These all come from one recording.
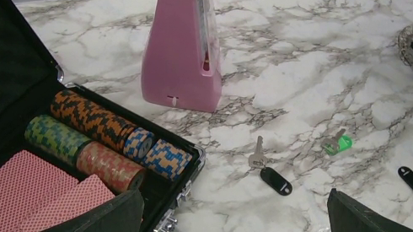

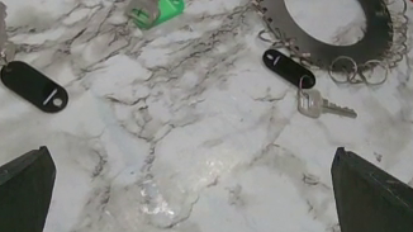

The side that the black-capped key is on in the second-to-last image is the right.
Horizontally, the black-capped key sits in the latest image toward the left.
